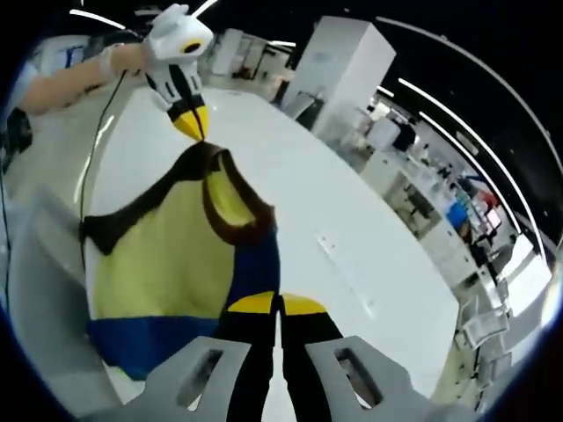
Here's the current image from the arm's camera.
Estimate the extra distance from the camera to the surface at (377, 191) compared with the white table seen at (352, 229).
Approx. 1529 mm

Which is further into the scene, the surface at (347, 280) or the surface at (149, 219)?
The surface at (347, 280)

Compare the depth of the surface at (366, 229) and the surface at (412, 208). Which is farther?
The surface at (412, 208)

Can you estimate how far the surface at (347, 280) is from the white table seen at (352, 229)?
Approx. 216 mm

